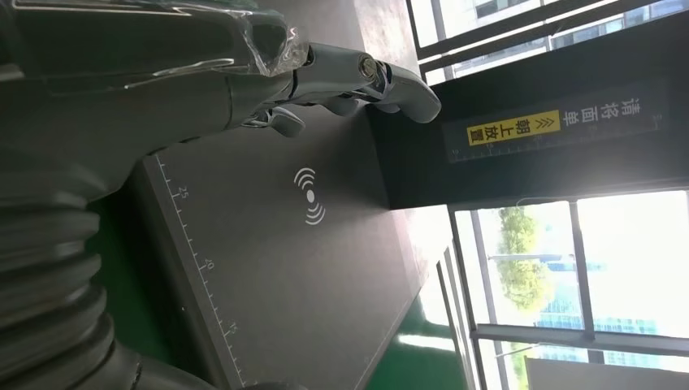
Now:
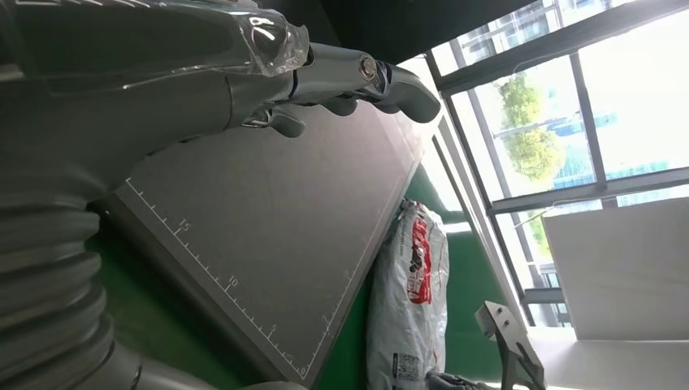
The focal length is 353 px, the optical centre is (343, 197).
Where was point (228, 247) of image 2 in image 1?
[258, 351]
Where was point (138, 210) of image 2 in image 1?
[202, 308]
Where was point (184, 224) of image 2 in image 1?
[231, 326]
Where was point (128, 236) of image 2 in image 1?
[187, 330]
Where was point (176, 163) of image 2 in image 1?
[239, 269]
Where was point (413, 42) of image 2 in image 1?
[444, 190]
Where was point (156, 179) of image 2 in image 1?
[222, 282]
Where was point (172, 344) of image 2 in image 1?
out of view
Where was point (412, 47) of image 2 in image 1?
[442, 193]
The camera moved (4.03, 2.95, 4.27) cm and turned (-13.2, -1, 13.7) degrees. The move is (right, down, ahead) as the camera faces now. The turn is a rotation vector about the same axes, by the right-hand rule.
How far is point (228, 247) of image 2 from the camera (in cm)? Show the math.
Same point in image 1: (258, 351)
Lens distortion: small
With the camera's turn undone = (258, 351) rotated by (13.2, 1, -13.7) degrees = (297, 275)
Shift in x = 297 - 228 = 69 px
Pixels from centre = 297 - 343 = -46 px
Depth = (focal length · move right - pixels from centre · move ahead) / shift = (353 · 4.03 - (-46) · 4.27) / 69 = (1422.59 - (-196.42)) / 69 = 1619.01 / 69 = 23.5 cm
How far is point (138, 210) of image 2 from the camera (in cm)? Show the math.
Same point in image 1: (202, 308)
Lens distortion: small
With the camera's turn undone = (202, 308) rotated by (13.2, 1, -13.7) degrees = (235, 251)
Shift in x = 235 - 138 = 97 px
Pixels from centre = 235 - 343 = -108 px
Depth = (focal length · move right - pixels from centre · move ahead) / shift = (353 · 4.03 - (-108) · 4.27) / 97 = (1422.59 - (-461.16)) / 97 = 1883.75 / 97 = 19.4 cm
